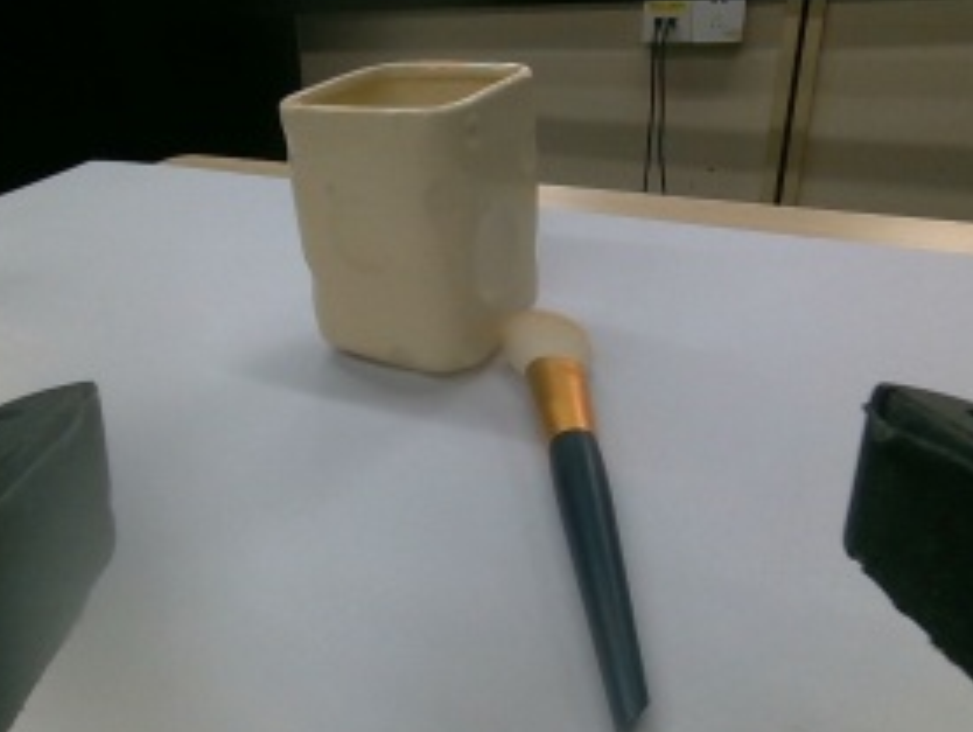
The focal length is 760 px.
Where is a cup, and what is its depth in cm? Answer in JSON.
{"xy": [411, 152], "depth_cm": 26.0}
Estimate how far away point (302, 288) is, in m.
0.401
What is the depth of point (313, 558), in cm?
22.9
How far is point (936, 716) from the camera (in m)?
0.166
